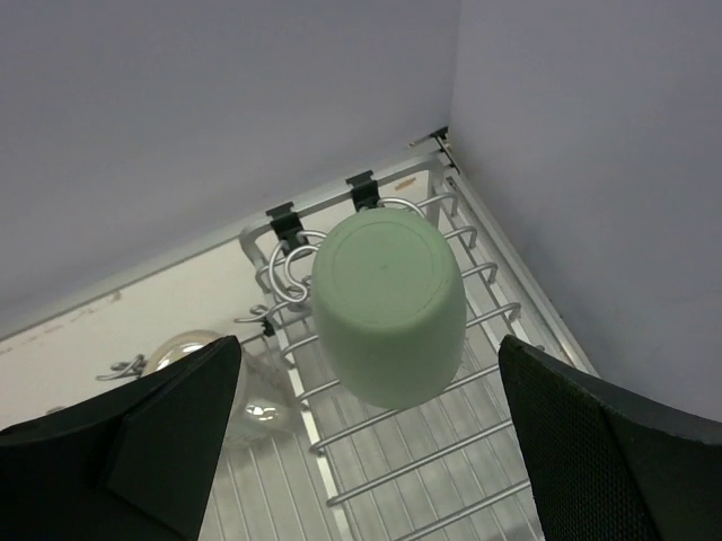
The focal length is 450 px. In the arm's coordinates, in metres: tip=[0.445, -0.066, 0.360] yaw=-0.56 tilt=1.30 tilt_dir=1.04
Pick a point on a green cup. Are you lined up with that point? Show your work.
Green cup: pixel (387, 286)
Going straight down, the gripper lands at: (368, 337)
Error right in the picture ≈ 0.007 m
Error up in the picture ≈ 0.017 m
Picture right, in the arm's axes = (cos(yaw), sin(yaw)) = (cos(-0.56), sin(-0.56)) = (0.847, -0.531)
Picture up, in the arm's axes = (-sin(yaw), cos(yaw)) = (0.531, 0.847)
Move = error right × picture right + error up × picture up = 0.007 × (0.847, -0.531) + 0.017 × (0.531, 0.847) = (0.015, 0.011) m
New position = tip + move = (0.445, -0.066) + (0.015, 0.011) = (0.460, -0.055) m
Distance to move = √(0.015² + 0.011²) = 0.019 m
Lined up (within 0.02 m)? 0.019 < 0.02, so yes
